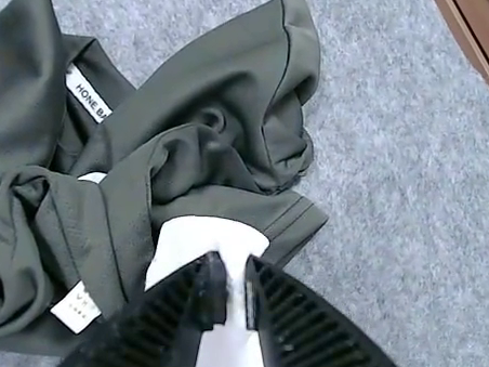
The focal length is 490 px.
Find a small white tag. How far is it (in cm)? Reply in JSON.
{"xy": [77, 311], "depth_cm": 18.0}
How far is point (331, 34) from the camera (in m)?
0.29
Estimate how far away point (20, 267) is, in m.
0.17
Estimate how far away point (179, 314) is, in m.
0.11
